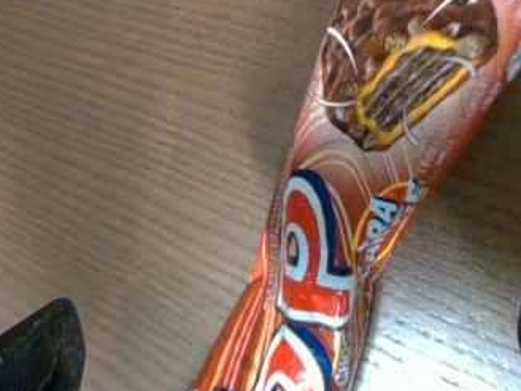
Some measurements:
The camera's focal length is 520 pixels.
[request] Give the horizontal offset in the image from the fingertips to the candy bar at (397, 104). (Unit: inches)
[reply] right by 0.9 in
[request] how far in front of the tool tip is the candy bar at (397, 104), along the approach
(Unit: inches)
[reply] 1.2 in
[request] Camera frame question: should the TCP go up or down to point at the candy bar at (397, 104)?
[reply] up
